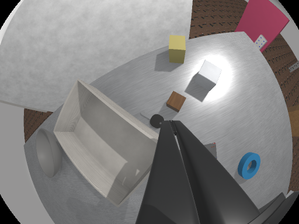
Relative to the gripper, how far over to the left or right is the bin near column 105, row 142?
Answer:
Left 122 millimeters
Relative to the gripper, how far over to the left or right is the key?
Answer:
Left 14 millimeters
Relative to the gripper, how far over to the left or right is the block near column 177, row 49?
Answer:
Right 28 millimeters
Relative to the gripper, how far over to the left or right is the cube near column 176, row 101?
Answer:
Right 22 millimeters
